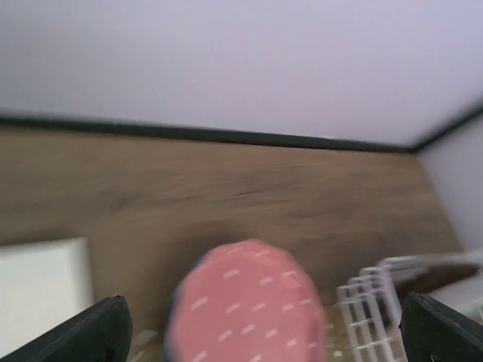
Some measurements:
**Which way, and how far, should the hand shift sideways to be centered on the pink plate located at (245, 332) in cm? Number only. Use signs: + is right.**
-2.1

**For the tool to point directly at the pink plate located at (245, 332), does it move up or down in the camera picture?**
down

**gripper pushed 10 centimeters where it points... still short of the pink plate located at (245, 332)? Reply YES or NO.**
YES

